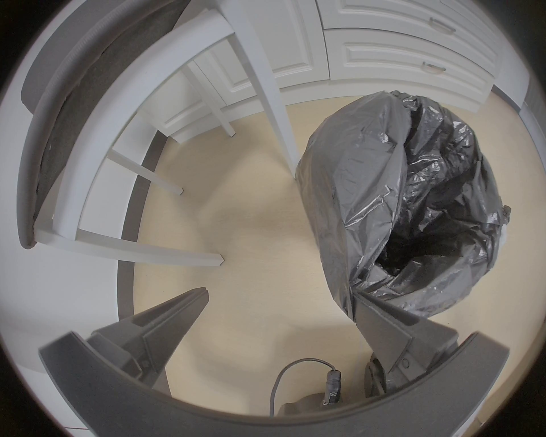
Prompt: Can you tell me whether the spot at (210,272) or the spot at (144,273) is closer to the camera?
Response: The spot at (210,272).

Prompt: Can you tell me whether the spot at (146,158) or the spot at (239,148) is closer to the camera?
Response: The spot at (239,148).

Prompt: Can you tell me whether the spot at (186,343) or the spot at (322,279) is closer to the camera?
Response: The spot at (322,279).

Prompt: Between the spot at (210,272) and the spot at (239,148), what's the distance?
Response: ~0.443 m.

Prompt: Estimate depth: the spot at (289,303).
Response: ~0.323 m.

